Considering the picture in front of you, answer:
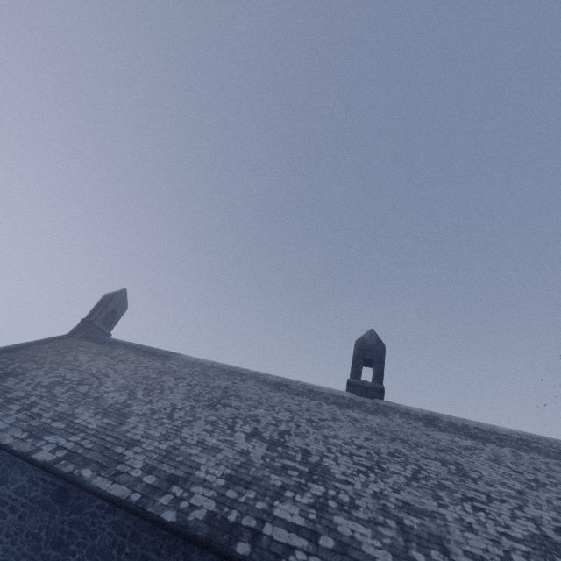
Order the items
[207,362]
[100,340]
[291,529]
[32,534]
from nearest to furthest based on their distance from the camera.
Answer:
[291,529], [32,534], [207,362], [100,340]

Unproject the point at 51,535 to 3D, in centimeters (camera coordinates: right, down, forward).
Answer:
(-591, 657, 723)

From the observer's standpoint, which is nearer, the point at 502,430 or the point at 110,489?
the point at 110,489

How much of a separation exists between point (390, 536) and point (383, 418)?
5998 millimetres

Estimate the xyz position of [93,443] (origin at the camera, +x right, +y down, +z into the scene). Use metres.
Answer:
(-6.19, 5.38, 9.27)

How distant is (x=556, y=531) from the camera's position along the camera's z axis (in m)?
7.38

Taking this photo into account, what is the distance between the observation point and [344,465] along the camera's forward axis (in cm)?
927

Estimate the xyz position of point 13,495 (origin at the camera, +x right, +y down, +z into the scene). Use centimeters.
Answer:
(-765, 617, 804)

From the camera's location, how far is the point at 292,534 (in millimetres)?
6711

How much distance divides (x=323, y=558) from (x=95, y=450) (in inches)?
294

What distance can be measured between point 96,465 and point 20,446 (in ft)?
9.23

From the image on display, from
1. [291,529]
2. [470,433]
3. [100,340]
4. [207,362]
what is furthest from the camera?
[100,340]

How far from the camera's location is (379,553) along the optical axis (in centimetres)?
642

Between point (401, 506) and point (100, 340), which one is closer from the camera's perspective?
point (401, 506)

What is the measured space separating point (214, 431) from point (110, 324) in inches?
597

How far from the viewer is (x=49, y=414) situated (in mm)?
10641

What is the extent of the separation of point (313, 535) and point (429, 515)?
3383 millimetres

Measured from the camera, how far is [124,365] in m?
15.4

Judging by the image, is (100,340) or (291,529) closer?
(291,529)

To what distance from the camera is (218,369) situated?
53.0 ft

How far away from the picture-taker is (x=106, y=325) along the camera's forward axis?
828 inches

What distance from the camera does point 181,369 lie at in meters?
15.6

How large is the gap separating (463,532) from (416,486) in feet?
5.14
